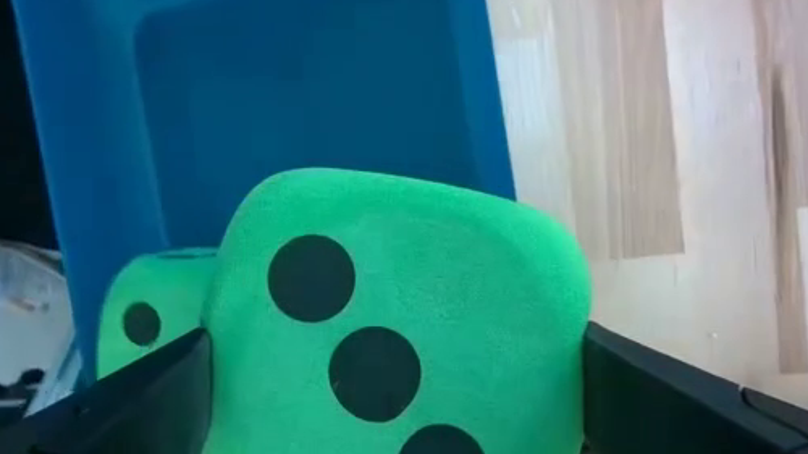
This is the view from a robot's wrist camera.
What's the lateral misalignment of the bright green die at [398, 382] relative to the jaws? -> 0.2 cm to the left
